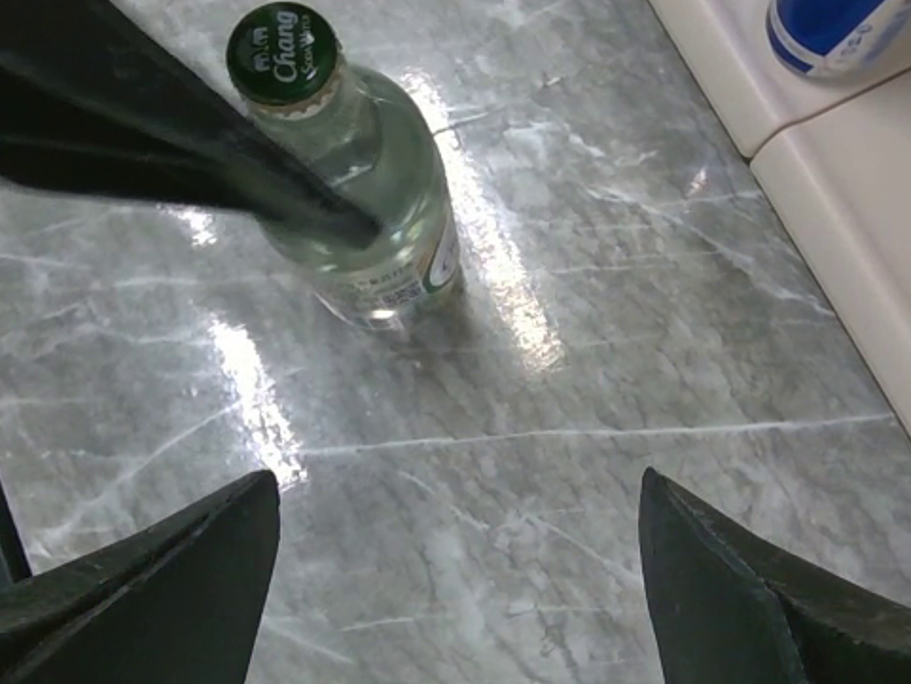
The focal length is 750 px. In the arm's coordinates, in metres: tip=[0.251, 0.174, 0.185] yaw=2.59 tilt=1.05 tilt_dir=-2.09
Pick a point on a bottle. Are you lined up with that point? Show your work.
Bottle: at (345, 120)
Going straight down, the gripper lands at: (490, 512)
Offset right in the picture ≈ -0.031 m
Offset up in the picture ≈ 0.096 m
Picture right, in the arm's axes = (cos(yaw), sin(yaw)) = (cos(2.59), sin(2.59)) = (-0.852, 0.524)
Picture up, in the arm's axes = (-sin(yaw), cos(yaw)) = (-0.524, -0.852)
Move = offset right · picture right + offset up · picture up = -0.031 · (-0.852, 0.524) + 0.096 · (-0.524, -0.852) = (-0.024, -0.098) m
New position = tip + move = (0.251, 0.174) + (-0.024, -0.098) = (0.227, 0.076) m
Length of the move = √((-0.024)² + (-0.098)²) = 0.101 m
Lined up (within 0.02 m)? 0.101 ≥ 0.02, so no
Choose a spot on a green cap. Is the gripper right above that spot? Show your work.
Green cap: at (283, 52)
Going straight down, the gripper lands at: (490, 512)
Offset right in the picture ≈ -0.042 m
Offset up in the picture ≈ 0.103 m
Picture right, in the arm's axes = (cos(yaw), sin(yaw)) = (cos(2.59), sin(2.59)) = (-0.852, 0.524)
Picture up, in the arm's axes = (-sin(yaw), cos(yaw)) = (-0.524, -0.852)
Move = offset right · picture right + offset up · picture up = -0.042 · (-0.852, 0.524) + 0.103 · (-0.524, -0.852) = (-0.018, -0.110) m
New position = tip + move = (0.251, 0.174) + (-0.018, -0.110) = (0.233, 0.064) m
Length of the move = √((-0.018)² + (-0.110)²) = 0.111 m
Lined up (within 0.02 m)? 0.111 ≥ 0.02, so no
